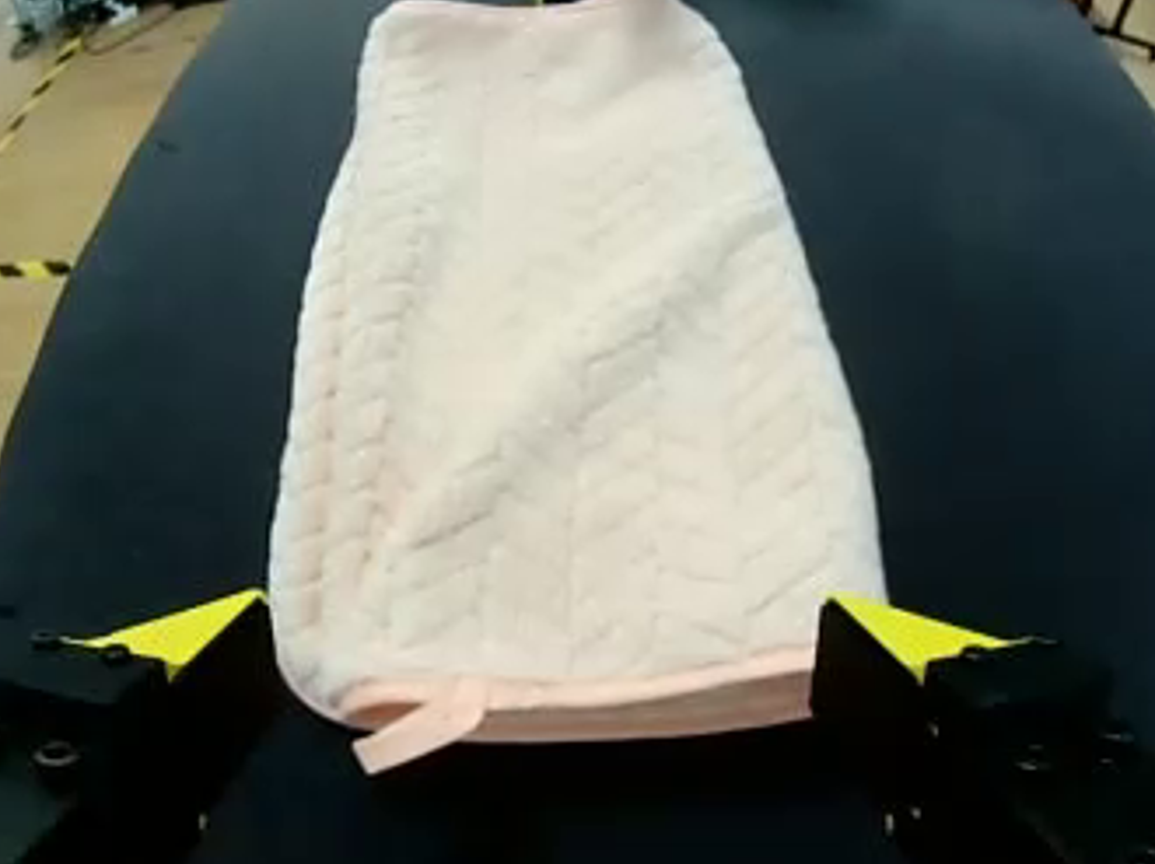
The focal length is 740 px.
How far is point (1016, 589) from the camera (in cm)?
21.6
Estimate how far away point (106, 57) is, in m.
1.832
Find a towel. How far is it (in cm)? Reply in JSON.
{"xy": [579, 505], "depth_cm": 22.6}
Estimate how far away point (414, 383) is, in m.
0.265
